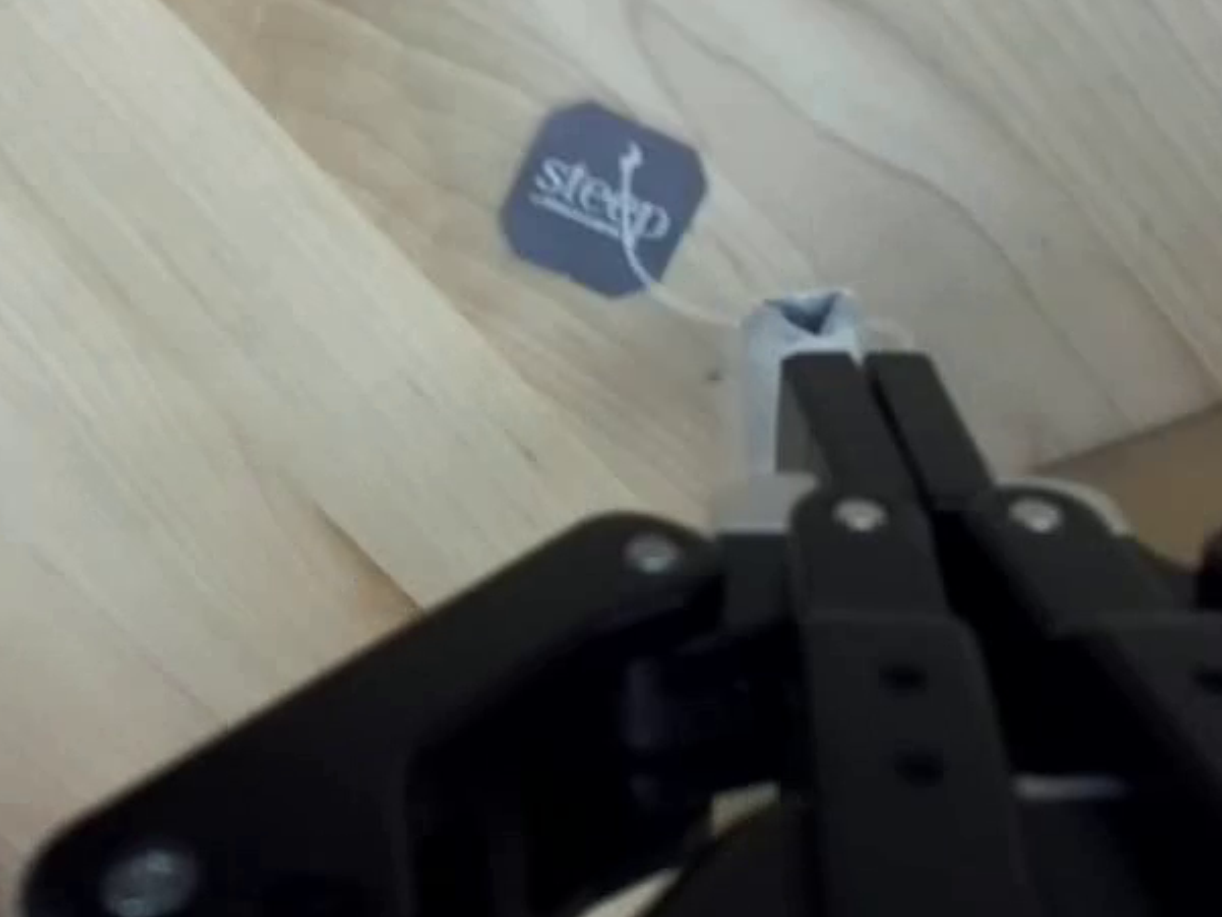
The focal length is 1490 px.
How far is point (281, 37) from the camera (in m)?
0.230
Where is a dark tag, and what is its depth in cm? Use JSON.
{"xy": [572, 214], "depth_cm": 23.5}
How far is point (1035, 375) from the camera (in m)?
0.241
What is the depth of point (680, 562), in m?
0.119
